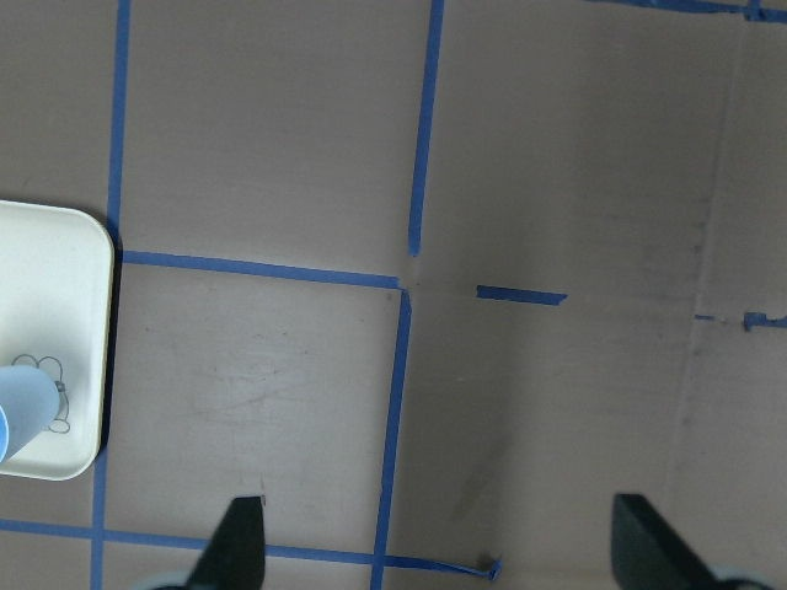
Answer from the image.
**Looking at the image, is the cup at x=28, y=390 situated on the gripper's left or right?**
Left

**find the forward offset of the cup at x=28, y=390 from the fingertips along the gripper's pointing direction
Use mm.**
265 mm

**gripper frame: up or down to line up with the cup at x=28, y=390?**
Down

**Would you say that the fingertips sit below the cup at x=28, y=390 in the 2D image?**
Yes

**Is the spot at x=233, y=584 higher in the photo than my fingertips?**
No

